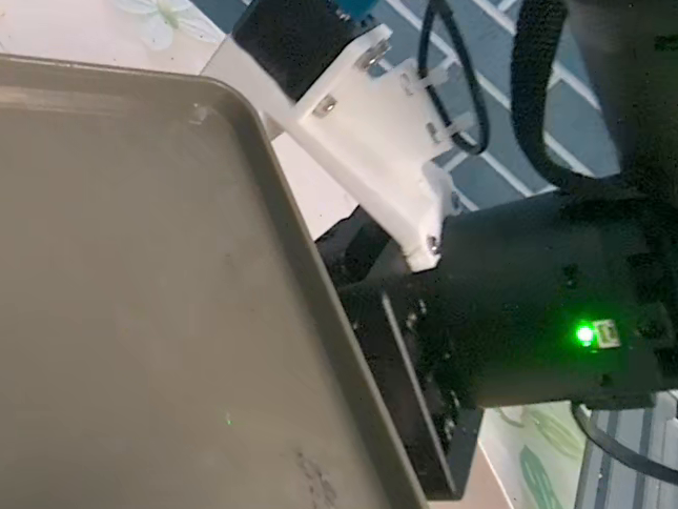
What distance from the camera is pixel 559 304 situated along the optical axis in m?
0.22

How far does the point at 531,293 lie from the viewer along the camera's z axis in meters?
0.22

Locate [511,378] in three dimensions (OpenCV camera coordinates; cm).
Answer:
(4.3, 3.2, 22.5)

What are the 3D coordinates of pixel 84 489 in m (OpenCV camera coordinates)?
(-0.045, 0.040, 0.120)

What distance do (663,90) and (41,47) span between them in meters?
0.40

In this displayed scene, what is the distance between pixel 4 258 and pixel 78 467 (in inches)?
1.66

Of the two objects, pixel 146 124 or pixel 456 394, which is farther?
pixel 456 394

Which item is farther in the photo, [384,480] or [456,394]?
[456,394]

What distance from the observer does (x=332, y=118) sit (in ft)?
0.70

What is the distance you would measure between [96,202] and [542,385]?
13.4 cm

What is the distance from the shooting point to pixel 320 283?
0.18m

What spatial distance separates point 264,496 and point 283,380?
0.088 ft

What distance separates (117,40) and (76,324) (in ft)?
1.35

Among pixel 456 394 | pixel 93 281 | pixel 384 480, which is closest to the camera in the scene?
pixel 93 281

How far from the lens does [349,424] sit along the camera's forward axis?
17.2 centimetres

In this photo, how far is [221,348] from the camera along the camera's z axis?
158mm

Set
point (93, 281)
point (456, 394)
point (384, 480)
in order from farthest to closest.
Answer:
1. point (456, 394)
2. point (384, 480)
3. point (93, 281)

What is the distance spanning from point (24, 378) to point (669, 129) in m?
0.14

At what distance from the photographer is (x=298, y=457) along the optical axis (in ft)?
0.52

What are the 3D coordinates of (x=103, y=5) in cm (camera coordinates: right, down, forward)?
(-17.6, -17.7, 50.9)

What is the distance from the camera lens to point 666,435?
0.68m

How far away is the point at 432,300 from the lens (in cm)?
23.0
